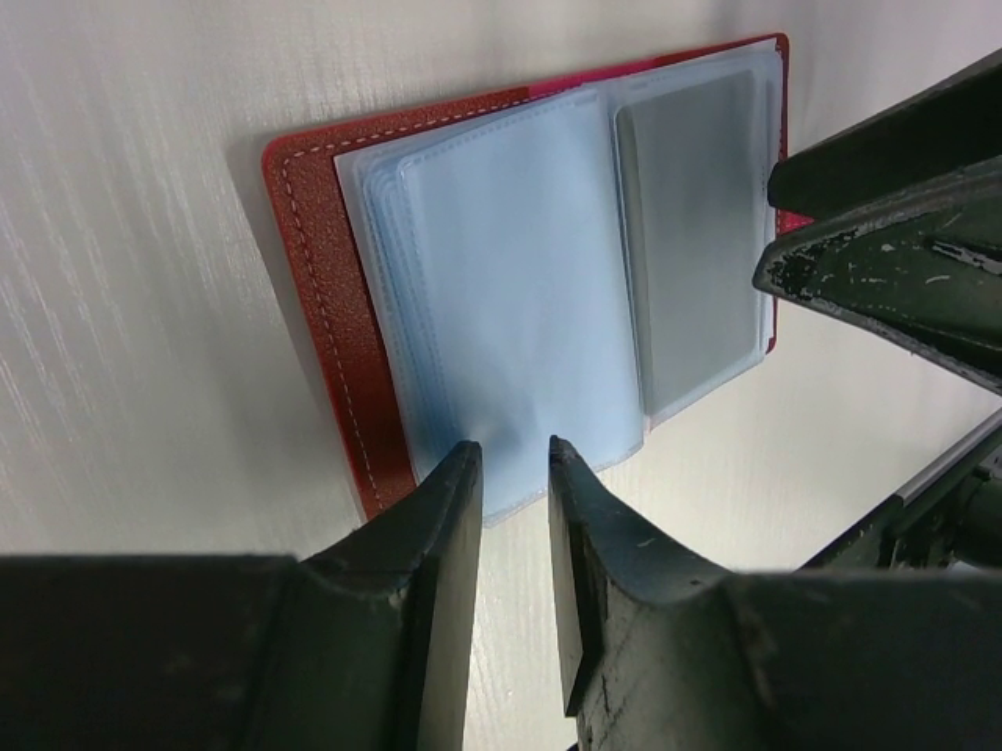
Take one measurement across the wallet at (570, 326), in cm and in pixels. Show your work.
Physical size ≈ 9.9 cm
Endpoints: (521, 87), (599, 465)
Apparent size = √((599 − 521)² + (465 − 87)²) = 386 px
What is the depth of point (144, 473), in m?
0.112
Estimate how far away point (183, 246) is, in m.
0.105
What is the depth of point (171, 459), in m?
0.114
